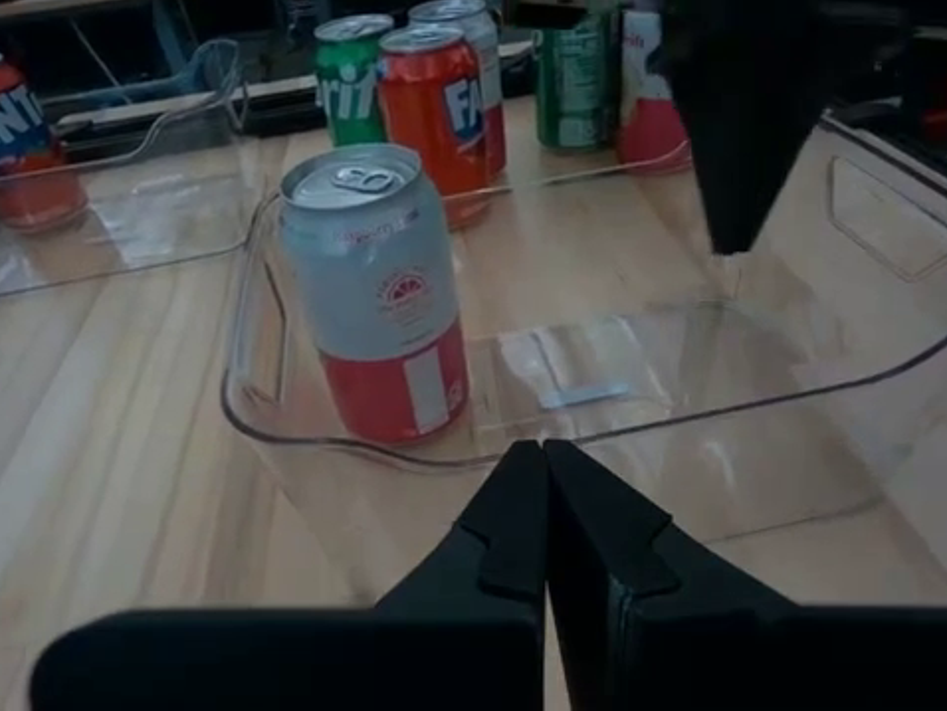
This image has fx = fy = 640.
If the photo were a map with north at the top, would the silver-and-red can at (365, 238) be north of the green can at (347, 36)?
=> no
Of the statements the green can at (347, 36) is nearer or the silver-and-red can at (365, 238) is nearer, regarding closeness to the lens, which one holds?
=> the silver-and-red can is nearer
